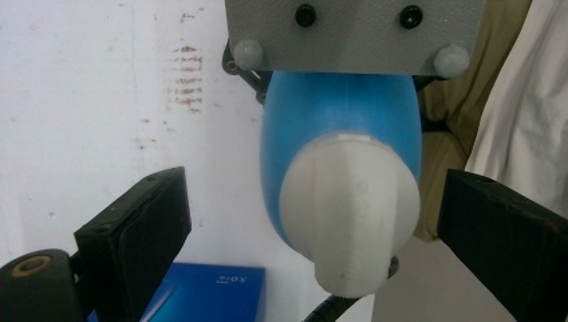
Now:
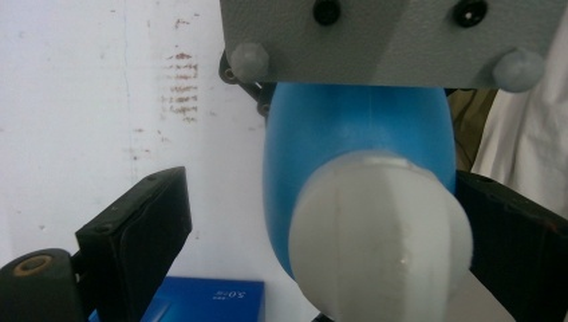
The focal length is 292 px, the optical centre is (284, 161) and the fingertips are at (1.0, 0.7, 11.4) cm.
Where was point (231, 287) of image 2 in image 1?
[233, 273]
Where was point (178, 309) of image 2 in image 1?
[183, 293]
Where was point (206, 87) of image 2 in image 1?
[211, 79]
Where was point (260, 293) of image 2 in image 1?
[261, 279]
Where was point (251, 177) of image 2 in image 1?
[253, 167]
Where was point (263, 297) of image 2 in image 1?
[264, 283]
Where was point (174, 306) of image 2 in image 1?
[179, 290]
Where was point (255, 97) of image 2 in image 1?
[254, 87]
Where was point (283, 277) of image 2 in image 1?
[282, 263]
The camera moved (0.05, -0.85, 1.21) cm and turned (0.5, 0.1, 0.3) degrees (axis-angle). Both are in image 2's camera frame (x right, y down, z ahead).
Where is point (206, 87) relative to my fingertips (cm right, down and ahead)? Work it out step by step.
Same point in image 1: (211, 79)
Lens distortion: small
Corrected for the turn = (211, 79) rotated by (-0.5, -0.1, -0.3) degrees = (210, 82)
Shift in y = 82 − 87 = -5 px, too small to triangulate
Estimated depth ≈ 31.0 cm
Right of the camera = (x − centre x) × depth / focal length = (206 − 284) × 31.0 / 292 = -8.3 cm
Down from the camera = (y − centre y) × depth / focal length = (87 − 161) × 31.0 / 292 = -7.9 cm
From the fingertips = (right, down, depth) − fingertips = (-8.3, -7.9, 31.0) − (1.0, 0.7, 11.4) = (-9.3, -8.6, 19.6) cm
Would the fingertips close on that exact spot? no
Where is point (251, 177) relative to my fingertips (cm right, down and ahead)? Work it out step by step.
Same point in image 1: (253, 167)
Lens distortion: small
Corrected for the turn = (253, 167) rotated by (-0.5, -0.1, -0.3) degrees = (253, 170)
Shift in y = 170 − 177 = -7 px, too small to triangulate
Estimated depth ≈ 32.5 cm
Right of the camera = (x − centre x) × depth / focal length = (251 − 284) × 32.5 / 292 = -3.7 cm
Down from the camera = (y − centre y) × depth / focal length = (177 − 161) × 32.5 / 292 = 1.8 cm
From the fingertips = (right, down, depth) − fingertips = (-3.7, 1.8, 32.5) − (1.0, 0.7, 11.4) = (-4.7, 1.1, 21.1) cm
Would the fingertips close on that exact spot? no
